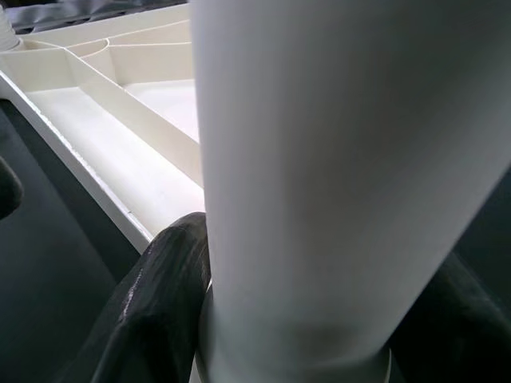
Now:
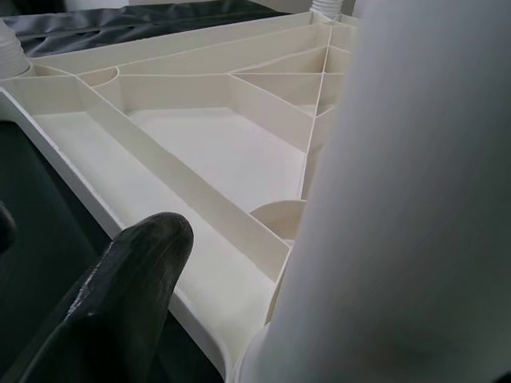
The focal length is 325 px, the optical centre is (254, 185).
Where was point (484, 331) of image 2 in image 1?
out of view
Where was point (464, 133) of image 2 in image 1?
out of view
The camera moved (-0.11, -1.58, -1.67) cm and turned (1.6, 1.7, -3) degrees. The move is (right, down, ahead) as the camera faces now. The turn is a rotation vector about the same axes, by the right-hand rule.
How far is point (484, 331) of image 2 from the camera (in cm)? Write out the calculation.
Same point in image 1: out of view, so can't triangulate
Estimated depth ~ 5.9 cm
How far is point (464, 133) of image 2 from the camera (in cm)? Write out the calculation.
Same point in image 1: out of view, so can't triangulate
Estimated depth ~ 4.6 cm
